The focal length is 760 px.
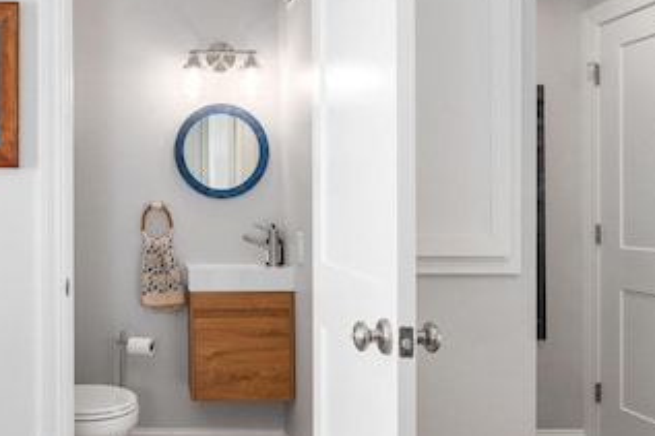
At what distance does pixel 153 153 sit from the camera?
3.48 metres

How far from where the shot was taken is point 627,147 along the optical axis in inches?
137

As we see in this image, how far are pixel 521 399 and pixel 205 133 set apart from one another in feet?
6.04

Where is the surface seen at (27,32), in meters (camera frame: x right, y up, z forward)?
(-0.89, 0.56, 2.17)

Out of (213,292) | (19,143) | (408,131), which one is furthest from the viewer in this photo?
(213,292)

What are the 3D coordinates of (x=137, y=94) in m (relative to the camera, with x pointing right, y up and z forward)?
(-0.89, 0.58, 3.47)

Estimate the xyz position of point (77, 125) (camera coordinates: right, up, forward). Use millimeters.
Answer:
(-1170, 437, 3436)

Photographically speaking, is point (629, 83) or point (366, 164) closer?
point (366, 164)

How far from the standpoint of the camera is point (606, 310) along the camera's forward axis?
11.9 ft

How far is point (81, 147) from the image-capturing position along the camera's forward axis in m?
3.42

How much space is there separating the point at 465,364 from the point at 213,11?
80.1 inches

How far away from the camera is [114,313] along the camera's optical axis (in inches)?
136

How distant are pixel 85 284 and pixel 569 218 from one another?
7.36ft

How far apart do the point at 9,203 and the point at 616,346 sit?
8.75ft

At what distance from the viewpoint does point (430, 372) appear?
2365 millimetres

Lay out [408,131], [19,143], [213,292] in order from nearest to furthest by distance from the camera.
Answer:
[408,131] < [19,143] < [213,292]

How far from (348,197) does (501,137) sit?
0.70 m

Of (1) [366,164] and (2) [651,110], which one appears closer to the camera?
(1) [366,164]

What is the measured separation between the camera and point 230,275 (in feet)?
10.6

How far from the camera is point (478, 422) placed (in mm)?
2397

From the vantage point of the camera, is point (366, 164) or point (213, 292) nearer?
point (366, 164)

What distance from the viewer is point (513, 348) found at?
7.93ft

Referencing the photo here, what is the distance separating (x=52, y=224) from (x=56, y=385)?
0.49 meters
